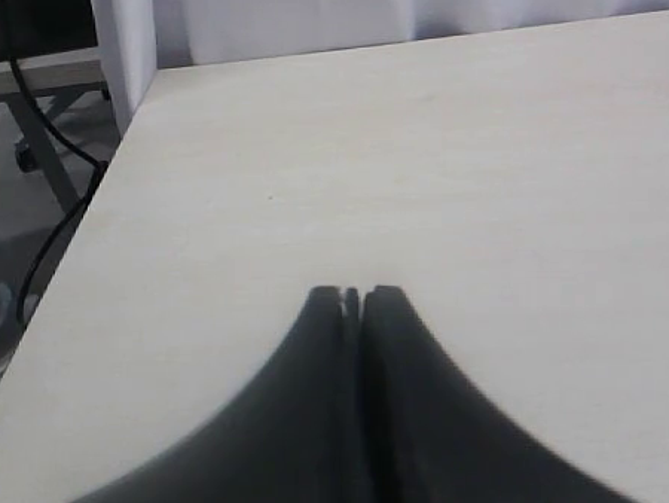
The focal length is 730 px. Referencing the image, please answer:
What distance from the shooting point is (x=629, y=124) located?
486 mm

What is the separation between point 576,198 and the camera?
0.43m

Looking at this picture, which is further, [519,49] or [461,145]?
[519,49]

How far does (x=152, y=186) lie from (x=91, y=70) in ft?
1.00

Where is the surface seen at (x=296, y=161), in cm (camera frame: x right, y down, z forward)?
(-2.7, -6.5, 52.4)

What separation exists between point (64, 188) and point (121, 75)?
76.4cm

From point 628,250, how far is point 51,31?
26.72 inches

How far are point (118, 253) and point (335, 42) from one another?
0.972ft

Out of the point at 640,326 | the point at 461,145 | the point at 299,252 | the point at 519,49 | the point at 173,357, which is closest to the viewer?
the point at 640,326

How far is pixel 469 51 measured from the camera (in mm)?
619

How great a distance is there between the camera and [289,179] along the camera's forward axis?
0.51 metres

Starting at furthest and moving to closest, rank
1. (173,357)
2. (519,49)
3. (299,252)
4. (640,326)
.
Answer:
(519,49)
(299,252)
(173,357)
(640,326)

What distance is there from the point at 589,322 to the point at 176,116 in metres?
0.39

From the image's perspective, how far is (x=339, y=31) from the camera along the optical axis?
64.9 centimetres

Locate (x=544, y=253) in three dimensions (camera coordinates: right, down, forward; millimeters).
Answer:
(116, 1, 401)

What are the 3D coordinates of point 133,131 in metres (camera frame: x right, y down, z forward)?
(-0.165, -0.098, 0.602)

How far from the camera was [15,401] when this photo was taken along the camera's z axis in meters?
0.39

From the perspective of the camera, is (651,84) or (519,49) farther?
(519,49)

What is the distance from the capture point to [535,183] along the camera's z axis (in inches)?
17.84

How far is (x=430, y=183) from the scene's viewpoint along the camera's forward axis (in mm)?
474

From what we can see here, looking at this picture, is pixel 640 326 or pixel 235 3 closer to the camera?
pixel 640 326

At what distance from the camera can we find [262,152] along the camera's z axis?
0.54 metres

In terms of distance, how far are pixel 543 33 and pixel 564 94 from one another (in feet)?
0.38
